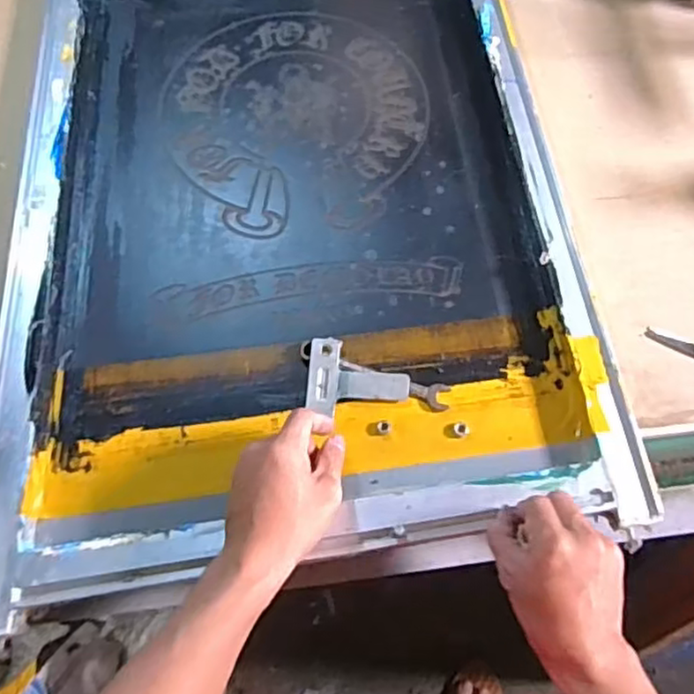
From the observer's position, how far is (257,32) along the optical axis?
786mm

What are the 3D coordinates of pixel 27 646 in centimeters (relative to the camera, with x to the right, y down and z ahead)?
(-36.3, 34.1, 87.4)

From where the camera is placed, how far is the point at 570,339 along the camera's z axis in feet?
1.937

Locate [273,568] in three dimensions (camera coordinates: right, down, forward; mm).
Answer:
(-46, 149, 486)

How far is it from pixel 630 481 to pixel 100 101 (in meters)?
0.671

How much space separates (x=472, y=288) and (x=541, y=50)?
0.343 m

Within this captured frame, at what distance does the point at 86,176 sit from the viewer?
2.343 ft

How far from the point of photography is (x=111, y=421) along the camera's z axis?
2.028 feet

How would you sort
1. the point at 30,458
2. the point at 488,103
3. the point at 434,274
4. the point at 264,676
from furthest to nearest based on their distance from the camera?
the point at 264,676
the point at 488,103
the point at 434,274
the point at 30,458

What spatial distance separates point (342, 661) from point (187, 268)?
101.6 centimetres

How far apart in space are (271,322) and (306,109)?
0.874 feet

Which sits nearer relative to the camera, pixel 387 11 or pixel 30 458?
pixel 30 458

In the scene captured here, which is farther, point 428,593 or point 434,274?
point 428,593

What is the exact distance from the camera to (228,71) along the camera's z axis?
0.766 meters

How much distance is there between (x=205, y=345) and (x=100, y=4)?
471 millimetres

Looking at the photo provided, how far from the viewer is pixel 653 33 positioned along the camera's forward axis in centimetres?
77.2

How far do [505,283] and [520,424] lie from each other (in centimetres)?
14.3

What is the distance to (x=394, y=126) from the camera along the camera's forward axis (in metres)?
0.726

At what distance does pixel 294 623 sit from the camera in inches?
55.33

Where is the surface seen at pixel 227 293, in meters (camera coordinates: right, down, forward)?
(-0.112, -0.055, 0.658)

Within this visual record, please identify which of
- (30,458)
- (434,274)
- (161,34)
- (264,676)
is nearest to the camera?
(30,458)

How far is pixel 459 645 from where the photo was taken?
1387mm

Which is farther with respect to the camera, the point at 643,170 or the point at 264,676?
the point at 264,676
